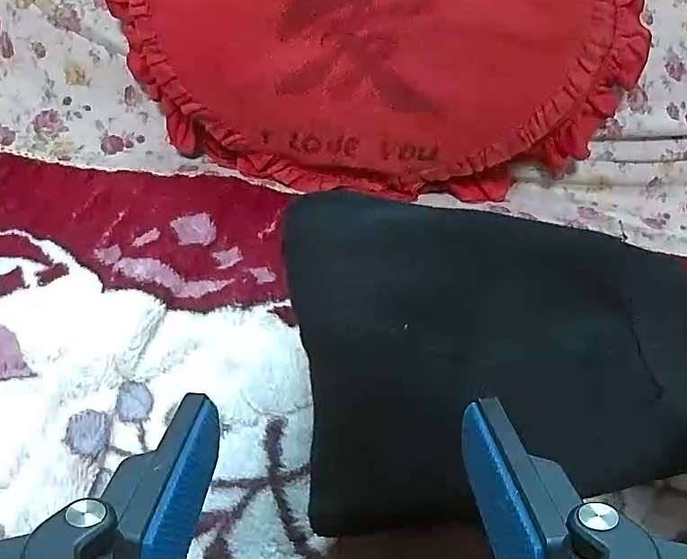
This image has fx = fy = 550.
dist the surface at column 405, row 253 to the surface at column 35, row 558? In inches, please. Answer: 7.7 inches
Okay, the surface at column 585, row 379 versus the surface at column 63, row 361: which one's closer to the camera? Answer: The surface at column 585, row 379
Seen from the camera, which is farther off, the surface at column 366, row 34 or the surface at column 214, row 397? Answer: The surface at column 366, row 34
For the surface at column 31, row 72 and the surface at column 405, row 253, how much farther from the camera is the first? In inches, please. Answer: 8.9 inches
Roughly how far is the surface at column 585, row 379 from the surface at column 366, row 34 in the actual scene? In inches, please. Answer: 10.5 inches
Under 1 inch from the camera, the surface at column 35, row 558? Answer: No
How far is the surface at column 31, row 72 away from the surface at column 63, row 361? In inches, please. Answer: 14.5 inches
